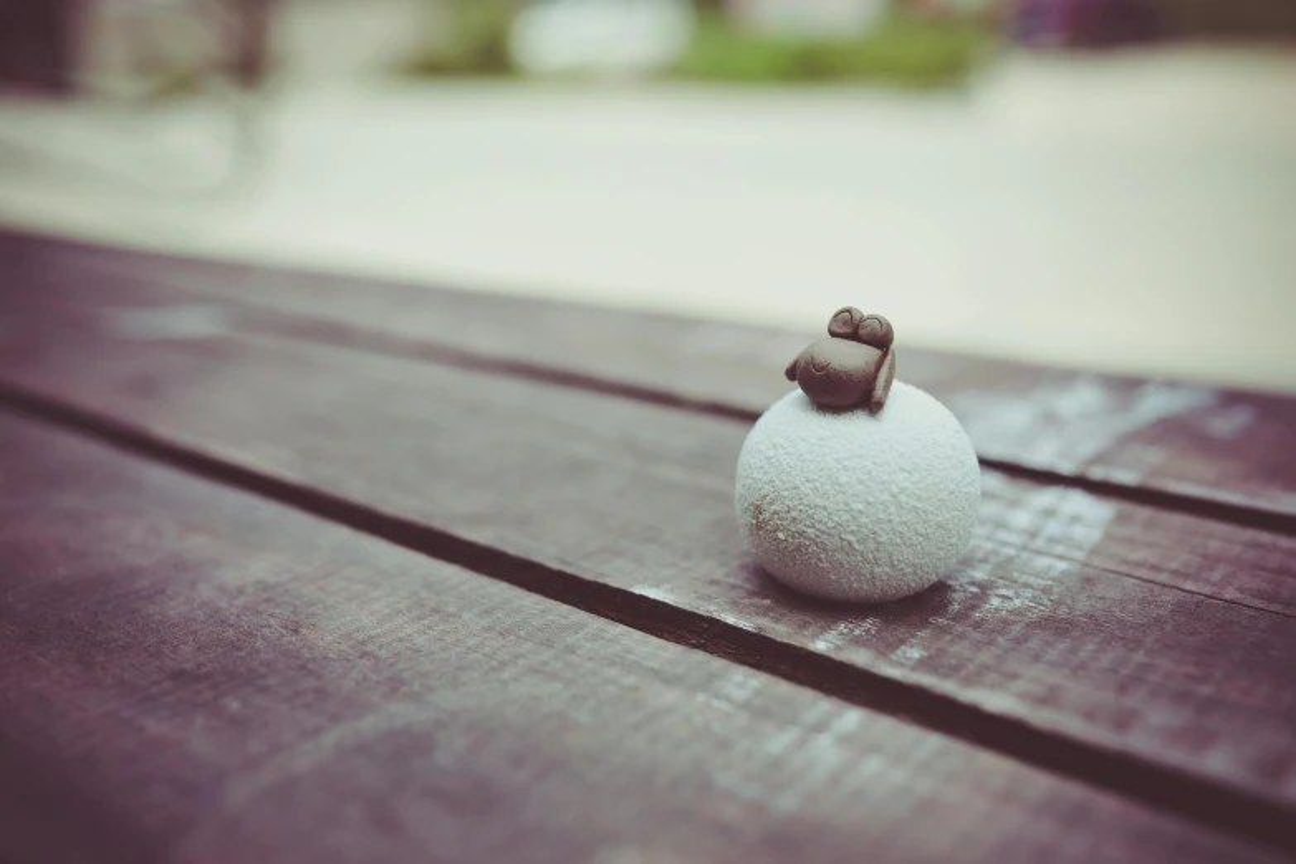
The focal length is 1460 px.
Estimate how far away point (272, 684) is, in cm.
27.2
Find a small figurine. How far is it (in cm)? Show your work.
Position in the image: (848, 363)
Edges: (808, 396), (891, 326)
Apparent size = sqrt((891 - 808)^2 + (396 - 326)^2) = 109 px
True size: about 2.2 cm
Depth = focal length * true size / apparent size = 1460 * 2.2 / 109 = 29.5 cm
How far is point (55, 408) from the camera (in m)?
0.43
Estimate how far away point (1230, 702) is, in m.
0.26
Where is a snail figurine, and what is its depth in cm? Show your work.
Position in the image: (856, 475)
Edges: (840, 310), (869, 601)
Apparent size = sqrt((869 - 840)^2 + (601 - 310)^2) = 292 px
True size: about 5.9 cm
Depth = focal length * true size / apparent size = 1460 * 5.9 / 292 = 29.5 cm
